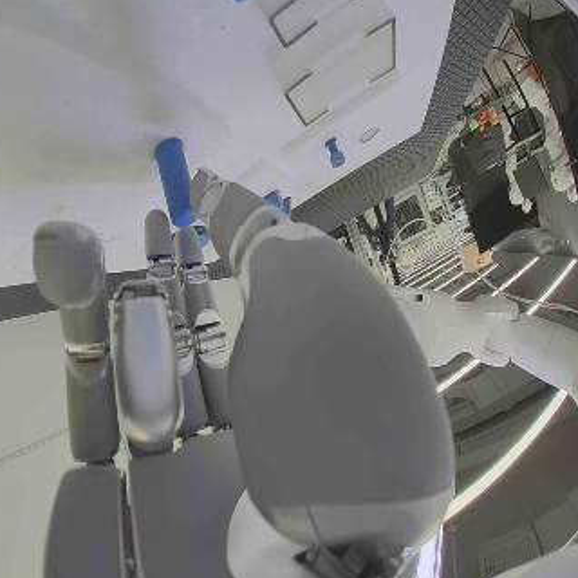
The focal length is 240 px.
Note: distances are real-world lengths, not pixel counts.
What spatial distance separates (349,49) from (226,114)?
2.98 inches

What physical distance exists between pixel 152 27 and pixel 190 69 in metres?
0.027

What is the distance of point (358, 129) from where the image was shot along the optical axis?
0.208 metres

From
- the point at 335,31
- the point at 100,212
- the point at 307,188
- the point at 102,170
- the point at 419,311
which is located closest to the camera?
the point at 335,31

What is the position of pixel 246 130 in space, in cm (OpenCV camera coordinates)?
(-2.7, -8.6, 14.9)

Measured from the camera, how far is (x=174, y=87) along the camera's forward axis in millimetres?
92

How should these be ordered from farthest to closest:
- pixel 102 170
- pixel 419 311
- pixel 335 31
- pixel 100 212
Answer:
1. pixel 419 311
2. pixel 100 212
3. pixel 102 170
4. pixel 335 31

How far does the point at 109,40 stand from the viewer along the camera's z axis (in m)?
0.055

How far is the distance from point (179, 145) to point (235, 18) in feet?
0.211

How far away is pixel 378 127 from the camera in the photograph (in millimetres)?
221

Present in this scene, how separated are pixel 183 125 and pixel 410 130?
27.8 centimetres

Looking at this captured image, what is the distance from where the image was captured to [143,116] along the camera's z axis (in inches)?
3.78

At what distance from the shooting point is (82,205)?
0.120 metres

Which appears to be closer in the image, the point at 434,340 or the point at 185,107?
the point at 185,107

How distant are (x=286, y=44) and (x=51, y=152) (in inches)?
4.91

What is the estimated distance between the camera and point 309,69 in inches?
4.21

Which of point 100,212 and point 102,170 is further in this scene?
point 100,212

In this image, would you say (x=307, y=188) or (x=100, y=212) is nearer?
(x=100, y=212)

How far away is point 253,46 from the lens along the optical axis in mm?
92

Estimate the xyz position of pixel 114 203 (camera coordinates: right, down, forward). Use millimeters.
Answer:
(-125, -50, 142)

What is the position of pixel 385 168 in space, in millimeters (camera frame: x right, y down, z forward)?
(168, -162, 382)

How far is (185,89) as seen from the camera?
9.6 centimetres

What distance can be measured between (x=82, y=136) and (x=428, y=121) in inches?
14.35
